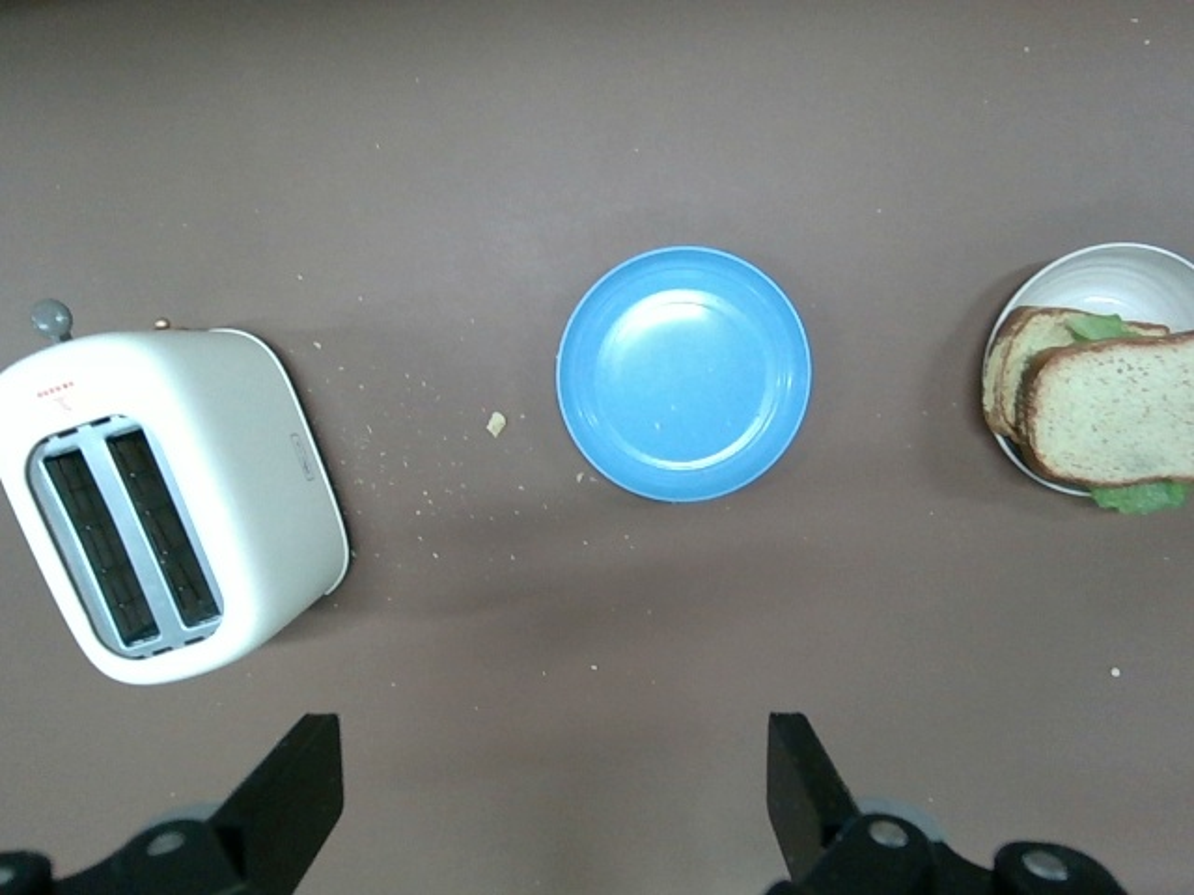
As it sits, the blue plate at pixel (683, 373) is 0.8 in tall.
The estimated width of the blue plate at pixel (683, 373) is 7.8 in.
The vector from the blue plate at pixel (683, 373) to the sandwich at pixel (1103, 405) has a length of 12.1 in.
